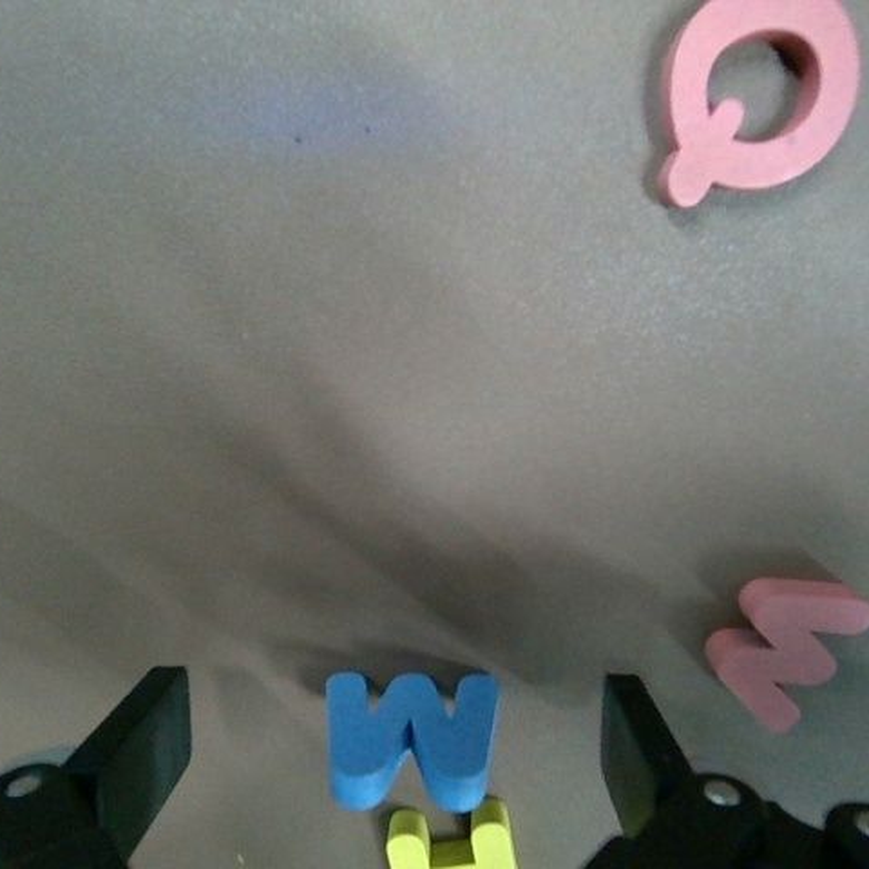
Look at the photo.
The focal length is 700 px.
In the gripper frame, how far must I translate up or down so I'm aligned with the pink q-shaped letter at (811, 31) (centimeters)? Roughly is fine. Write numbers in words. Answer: thirteen centimetres up
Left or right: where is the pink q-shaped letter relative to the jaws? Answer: right
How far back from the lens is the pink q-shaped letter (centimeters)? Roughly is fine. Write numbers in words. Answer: twelve centimetres
